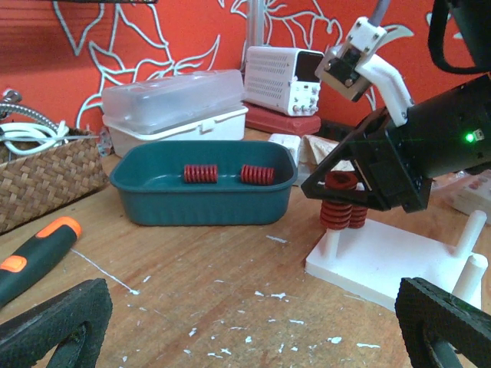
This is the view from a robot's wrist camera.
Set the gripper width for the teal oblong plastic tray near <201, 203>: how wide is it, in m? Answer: Approx. 0.222 meters
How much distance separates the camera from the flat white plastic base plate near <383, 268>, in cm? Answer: Approx. 31.0 centimeters
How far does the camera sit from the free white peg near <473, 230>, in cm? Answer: Approx. 29.7 centimeters
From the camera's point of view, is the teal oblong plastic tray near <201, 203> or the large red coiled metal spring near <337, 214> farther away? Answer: The teal oblong plastic tray
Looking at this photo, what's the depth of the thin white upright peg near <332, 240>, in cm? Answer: Approx. 30.6 centimeters
